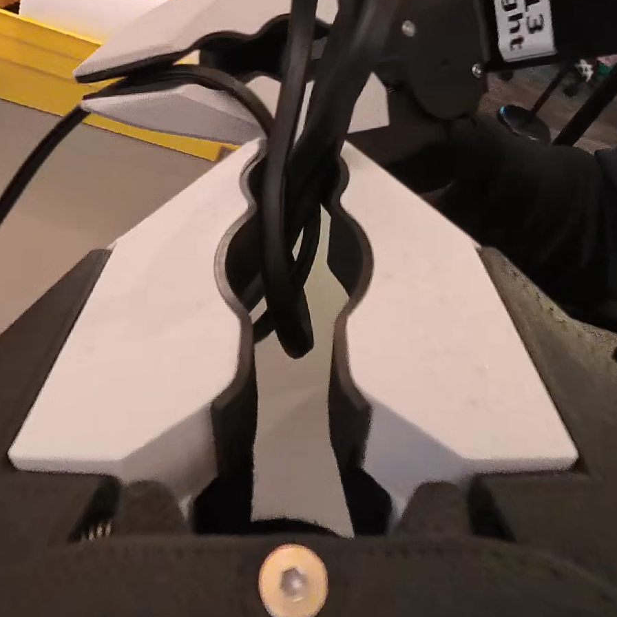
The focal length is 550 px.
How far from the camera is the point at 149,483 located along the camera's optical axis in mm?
66

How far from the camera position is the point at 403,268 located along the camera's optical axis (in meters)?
0.091

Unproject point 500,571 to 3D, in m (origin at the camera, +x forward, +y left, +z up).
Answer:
(0.056, -0.017, -0.022)

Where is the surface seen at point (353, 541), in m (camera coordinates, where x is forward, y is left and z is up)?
(0.058, -0.004, -0.021)

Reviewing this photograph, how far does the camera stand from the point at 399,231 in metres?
0.098

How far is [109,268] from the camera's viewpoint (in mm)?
90

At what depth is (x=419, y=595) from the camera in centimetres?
5.5

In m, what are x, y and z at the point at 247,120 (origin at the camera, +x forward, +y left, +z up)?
(0.152, 0.018, 0.056)

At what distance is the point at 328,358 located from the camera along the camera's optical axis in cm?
45.6

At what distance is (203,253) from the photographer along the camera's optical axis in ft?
0.305

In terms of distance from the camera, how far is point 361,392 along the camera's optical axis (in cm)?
7.4

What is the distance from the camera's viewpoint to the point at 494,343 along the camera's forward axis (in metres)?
0.080
